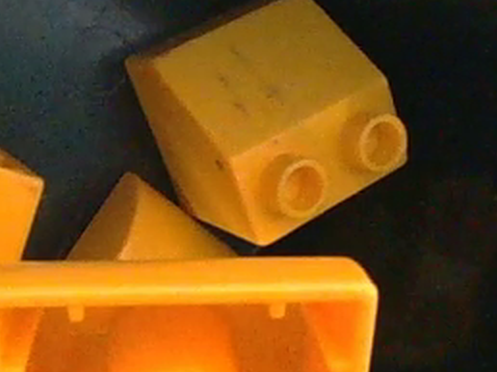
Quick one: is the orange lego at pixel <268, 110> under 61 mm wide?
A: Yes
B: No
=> A
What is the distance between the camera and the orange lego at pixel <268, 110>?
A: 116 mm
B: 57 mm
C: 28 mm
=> A
